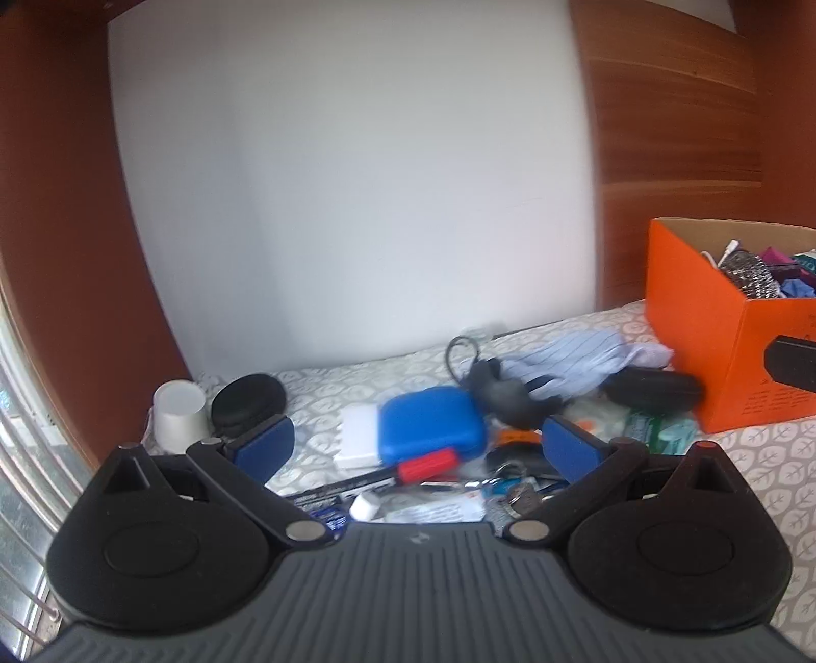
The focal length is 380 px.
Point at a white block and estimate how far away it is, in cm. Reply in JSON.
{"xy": [357, 439], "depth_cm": 22.8}
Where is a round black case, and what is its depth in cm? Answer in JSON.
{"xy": [248, 403], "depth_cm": 26.7}
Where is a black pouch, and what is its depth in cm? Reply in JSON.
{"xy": [653, 390], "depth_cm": 18.6}
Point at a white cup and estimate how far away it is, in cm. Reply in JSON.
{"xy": [179, 416], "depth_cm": 23.8}
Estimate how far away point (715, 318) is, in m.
0.166
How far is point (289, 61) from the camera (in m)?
0.269
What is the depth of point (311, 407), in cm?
28.3
